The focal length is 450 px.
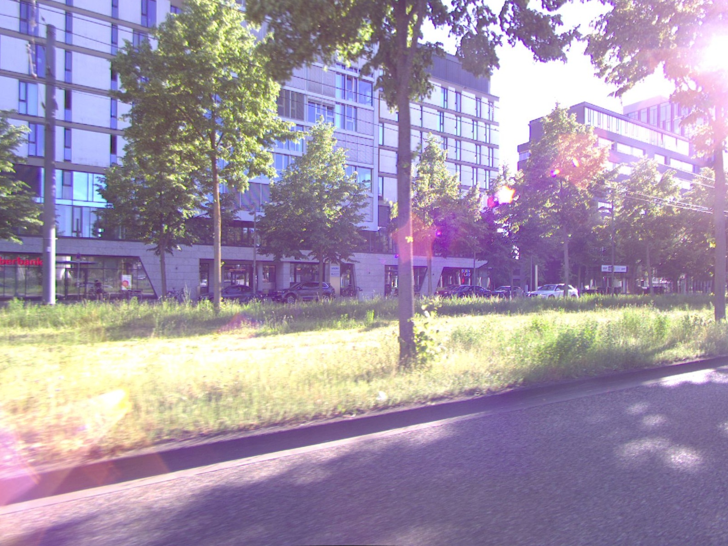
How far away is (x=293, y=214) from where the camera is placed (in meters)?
30.1

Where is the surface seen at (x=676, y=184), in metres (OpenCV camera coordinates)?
(21.38, -5.80, 31.45)

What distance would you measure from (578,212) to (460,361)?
24004 millimetres

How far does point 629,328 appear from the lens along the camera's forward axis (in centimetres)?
1076

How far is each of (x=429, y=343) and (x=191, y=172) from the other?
2261cm

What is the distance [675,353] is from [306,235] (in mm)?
23891

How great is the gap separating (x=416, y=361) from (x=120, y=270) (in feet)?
134

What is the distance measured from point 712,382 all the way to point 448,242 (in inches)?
1091

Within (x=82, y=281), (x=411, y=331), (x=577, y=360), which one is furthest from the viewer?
(x=82, y=281)

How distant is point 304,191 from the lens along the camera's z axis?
27862 mm

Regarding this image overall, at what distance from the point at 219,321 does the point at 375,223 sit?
34583 mm

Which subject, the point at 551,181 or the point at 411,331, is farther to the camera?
the point at 551,181

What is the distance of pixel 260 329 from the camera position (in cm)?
1082

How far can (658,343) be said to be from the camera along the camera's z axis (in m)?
8.76

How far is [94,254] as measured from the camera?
35.3 m

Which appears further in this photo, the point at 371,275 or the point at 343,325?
the point at 371,275

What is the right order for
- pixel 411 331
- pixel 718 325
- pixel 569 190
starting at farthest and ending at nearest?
pixel 569 190 > pixel 718 325 > pixel 411 331

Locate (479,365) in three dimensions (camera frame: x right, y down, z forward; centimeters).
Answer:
(162, 125, 635)

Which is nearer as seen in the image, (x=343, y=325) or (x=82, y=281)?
(x=343, y=325)

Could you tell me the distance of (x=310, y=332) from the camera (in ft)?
36.1

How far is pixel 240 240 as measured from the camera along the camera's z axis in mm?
47649

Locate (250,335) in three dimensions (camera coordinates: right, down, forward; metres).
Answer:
(-2.63, 1.38, 10.27)

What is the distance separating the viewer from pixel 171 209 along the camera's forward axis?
2442 centimetres
